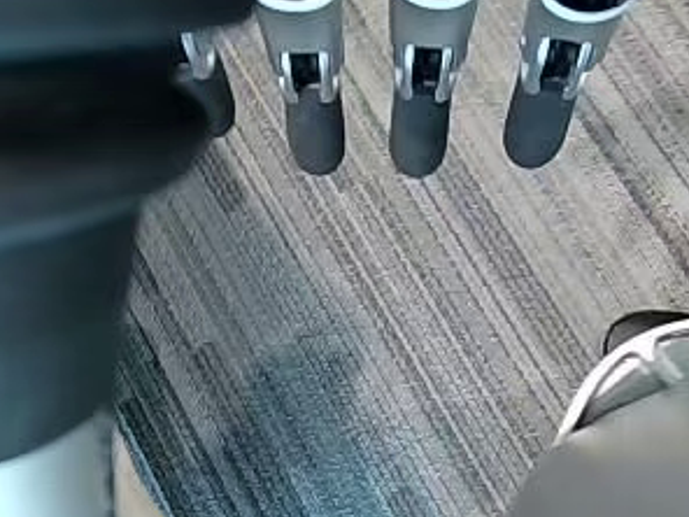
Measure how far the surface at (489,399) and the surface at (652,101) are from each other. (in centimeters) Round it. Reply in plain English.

In the real scene, the surface at (489,399) and the surface at (652,101) are separated by 28 cm, point to point.

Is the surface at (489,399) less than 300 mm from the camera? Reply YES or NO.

NO

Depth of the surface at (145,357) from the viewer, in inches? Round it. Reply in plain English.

The distance from the camera to the surface at (145,357) is 26 in.

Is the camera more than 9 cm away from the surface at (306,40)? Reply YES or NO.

YES

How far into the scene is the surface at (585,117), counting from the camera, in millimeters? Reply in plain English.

In camera coordinates, the surface at (585,117) has a depth of 594 mm.

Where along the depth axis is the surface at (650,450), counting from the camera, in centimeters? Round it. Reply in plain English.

In camera coordinates, the surface at (650,450) has a depth of 16 cm.

